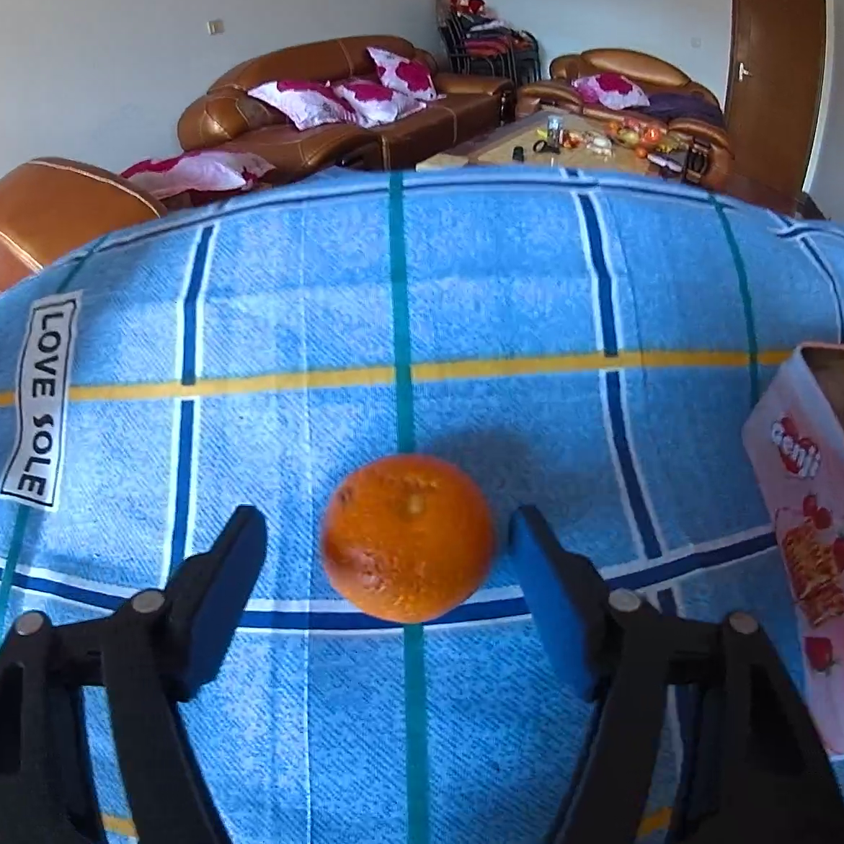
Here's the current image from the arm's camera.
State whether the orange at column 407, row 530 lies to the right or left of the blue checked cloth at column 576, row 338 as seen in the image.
Left.
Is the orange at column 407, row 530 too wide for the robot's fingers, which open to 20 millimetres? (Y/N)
Y.
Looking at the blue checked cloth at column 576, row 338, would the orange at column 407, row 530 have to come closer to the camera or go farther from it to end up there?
Farther.
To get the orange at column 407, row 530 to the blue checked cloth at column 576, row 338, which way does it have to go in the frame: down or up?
Up.
